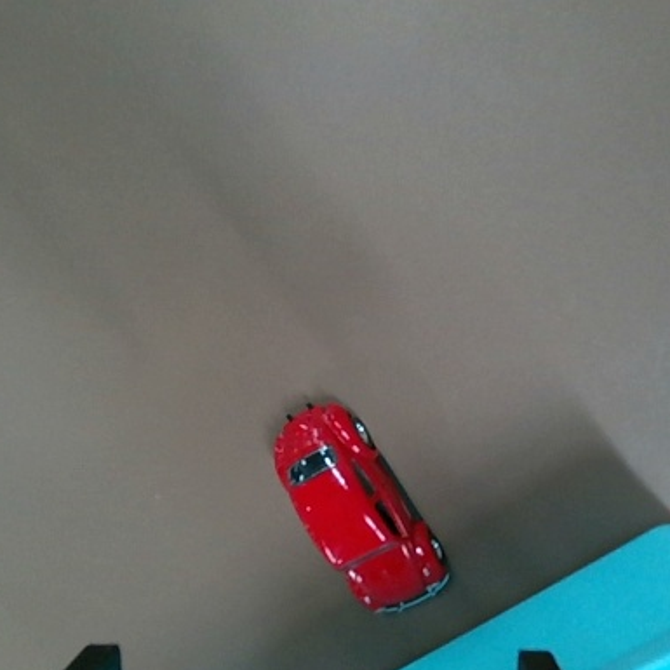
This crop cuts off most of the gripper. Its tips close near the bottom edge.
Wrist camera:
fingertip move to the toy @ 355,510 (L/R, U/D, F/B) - right 6 millimeters, then up 1 millimeter, then forward 143 millimeters
